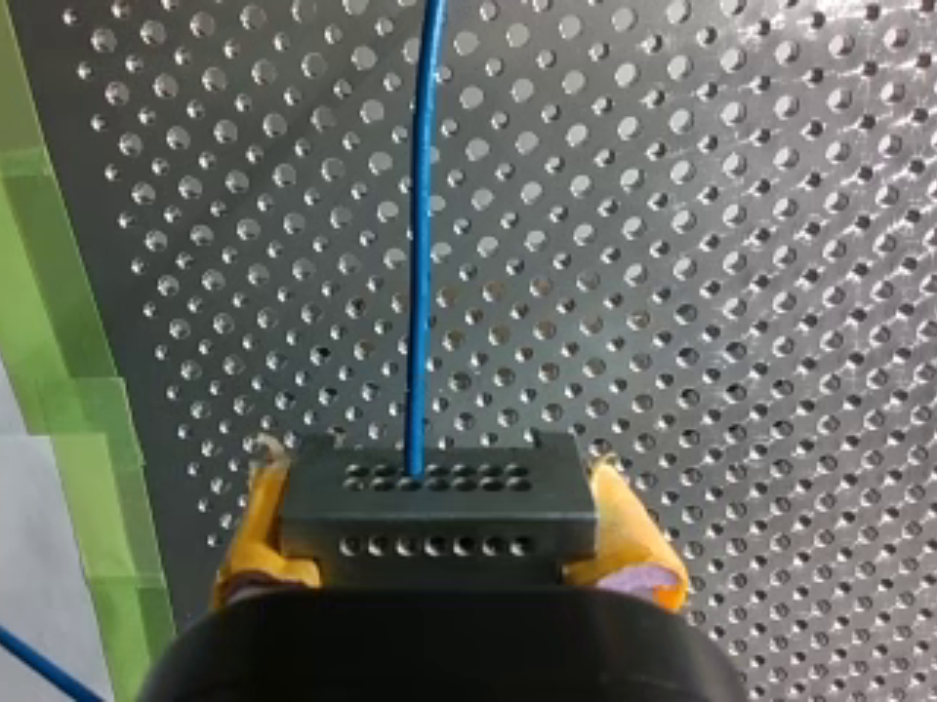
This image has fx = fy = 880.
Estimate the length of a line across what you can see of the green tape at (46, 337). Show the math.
Real size ≈ 4.9 cm
Edge pixels: (1, 351), (99, 321)
Size in pixels = √((99 − 1)² + (351 − 321)²) = 102 px
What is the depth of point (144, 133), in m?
0.359
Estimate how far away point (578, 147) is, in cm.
35.3
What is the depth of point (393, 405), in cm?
40.4
